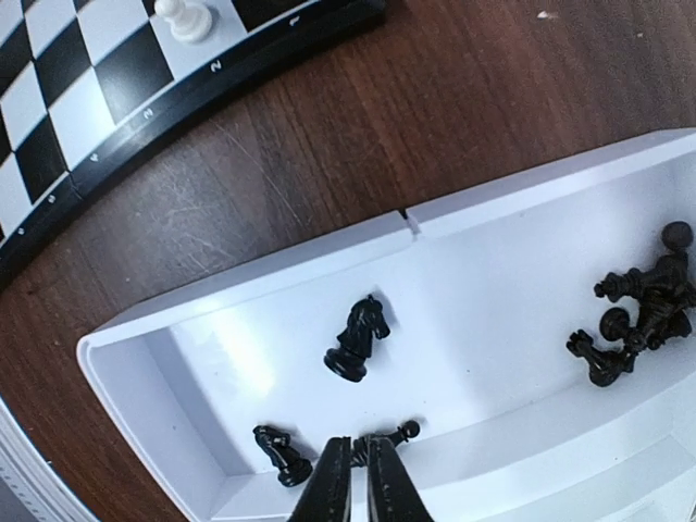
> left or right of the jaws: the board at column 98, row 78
Hmm, left.
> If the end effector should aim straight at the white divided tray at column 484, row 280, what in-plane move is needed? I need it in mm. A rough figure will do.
49 millimeters to the right and 24 millimeters up should do it.
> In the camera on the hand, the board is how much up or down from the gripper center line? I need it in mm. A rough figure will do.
Roughly 108 millimeters up.
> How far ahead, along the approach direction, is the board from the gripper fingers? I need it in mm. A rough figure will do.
69 millimeters forward.
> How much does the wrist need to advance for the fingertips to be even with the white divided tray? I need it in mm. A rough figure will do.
60 millimeters in the pointing direction.
